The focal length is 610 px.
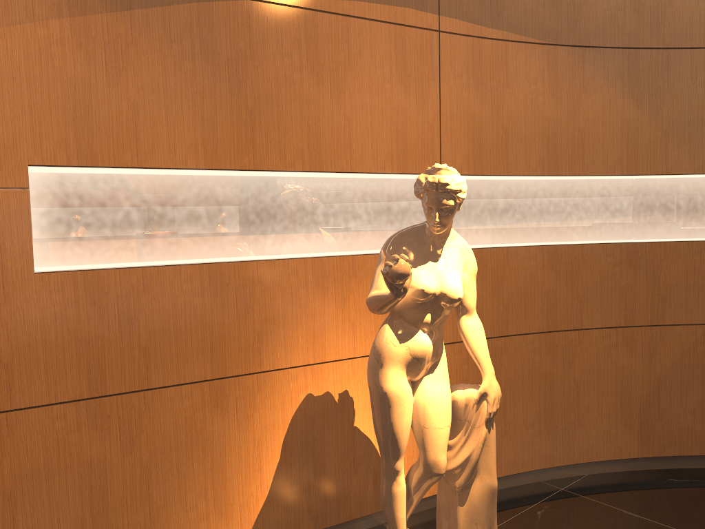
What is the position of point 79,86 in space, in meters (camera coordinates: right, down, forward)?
(-1.05, -0.69, 2.36)

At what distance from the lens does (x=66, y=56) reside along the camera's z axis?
2.33 metres

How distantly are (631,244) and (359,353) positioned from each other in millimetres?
1862

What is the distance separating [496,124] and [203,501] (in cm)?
245

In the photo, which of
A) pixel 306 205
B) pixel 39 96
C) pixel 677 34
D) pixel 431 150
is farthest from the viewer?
pixel 677 34

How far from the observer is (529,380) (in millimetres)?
3600

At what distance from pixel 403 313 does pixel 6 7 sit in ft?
6.13

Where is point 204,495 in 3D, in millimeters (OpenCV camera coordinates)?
(-656, 1021, 2699)

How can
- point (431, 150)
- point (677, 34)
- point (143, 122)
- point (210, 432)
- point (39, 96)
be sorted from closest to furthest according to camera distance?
point (39, 96) → point (143, 122) → point (210, 432) → point (431, 150) → point (677, 34)

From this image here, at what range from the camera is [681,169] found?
145 inches

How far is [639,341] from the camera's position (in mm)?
3750

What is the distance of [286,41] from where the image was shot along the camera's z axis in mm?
2775

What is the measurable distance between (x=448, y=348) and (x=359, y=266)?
74 cm

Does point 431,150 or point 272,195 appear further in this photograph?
point 431,150

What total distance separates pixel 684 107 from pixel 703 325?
1.33 metres

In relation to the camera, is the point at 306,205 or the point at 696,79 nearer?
the point at 306,205

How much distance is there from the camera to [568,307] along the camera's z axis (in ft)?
12.0

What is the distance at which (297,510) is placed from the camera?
2935 mm

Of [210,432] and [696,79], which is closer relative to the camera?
[210,432]

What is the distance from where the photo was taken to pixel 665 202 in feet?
12.2

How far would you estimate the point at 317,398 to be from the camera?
2.96 metres

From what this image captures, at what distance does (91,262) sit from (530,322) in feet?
7.87

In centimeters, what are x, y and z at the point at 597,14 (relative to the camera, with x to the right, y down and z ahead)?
(143, -145, 356)
